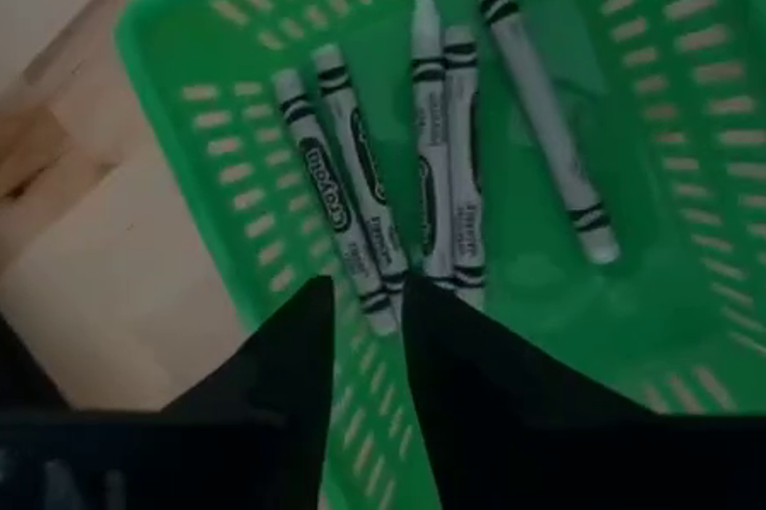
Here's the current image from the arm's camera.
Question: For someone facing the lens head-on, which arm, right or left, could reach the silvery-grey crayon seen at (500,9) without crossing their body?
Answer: left

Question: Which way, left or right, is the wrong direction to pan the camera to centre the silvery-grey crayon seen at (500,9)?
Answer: left

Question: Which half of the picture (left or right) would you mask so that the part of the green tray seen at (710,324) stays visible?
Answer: left

